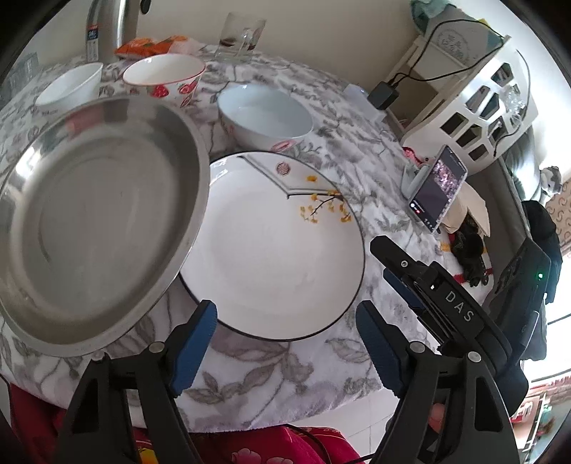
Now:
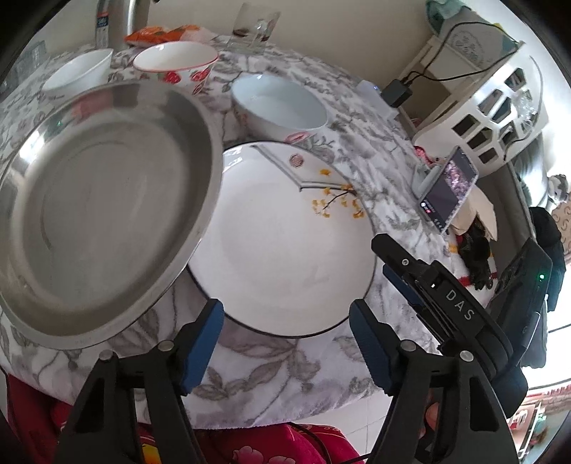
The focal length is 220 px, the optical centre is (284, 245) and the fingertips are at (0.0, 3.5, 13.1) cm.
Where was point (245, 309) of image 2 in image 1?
[238, 315]
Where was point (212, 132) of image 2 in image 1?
[199, 145]
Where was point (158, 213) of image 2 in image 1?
[151, 225]
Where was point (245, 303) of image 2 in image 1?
[237, 309]
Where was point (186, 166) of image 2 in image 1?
[176, 179]
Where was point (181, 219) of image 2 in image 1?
[172, 231]
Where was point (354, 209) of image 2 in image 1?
[341, 213]
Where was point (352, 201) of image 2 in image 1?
[339, 205]
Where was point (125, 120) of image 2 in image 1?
[116, 135]
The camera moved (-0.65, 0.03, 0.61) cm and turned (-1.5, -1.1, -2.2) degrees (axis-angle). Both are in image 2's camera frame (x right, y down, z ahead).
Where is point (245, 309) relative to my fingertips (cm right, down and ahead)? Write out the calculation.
Match in image 1: (238, 315)
Lens distortion: small
Without the rotation = (238, 315) rotated by (1.5, 1.1, 2.2) degrees = (240, 307)
Parallax in x = 240 - 245 = -5 px, too small to triangulate
Estimated depth ≈ 15.4 cm
Right of the camera ≈ -2.8 cm
Down from the camera ≈ 4.7 cm
Offset = (right, down, depth) - fingertips = (-2.8, 4.7, 15.4) - (0.0, 3.5, 13.1) = (-2.8, 1.2, 2.3) cm
If I closed now, would that point be between the fingertips? no
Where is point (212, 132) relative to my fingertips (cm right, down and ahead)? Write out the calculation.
Match in image 1: (199, 145)
Lens distortion: too large to triangulate
Estimated depth ≈ 13.9 cm
Right of the camera ≈ -5.3 cm
Down from the camera ≈ -8.3 cm
Offset = (right, down, depth) - fingertips = (-5.3, -8.3, 13.9) - (0.0, 3.5, 13.1) = (-5.3, -11.8, 0.8) cm
If I closed now, would that point be between the fingertips? no
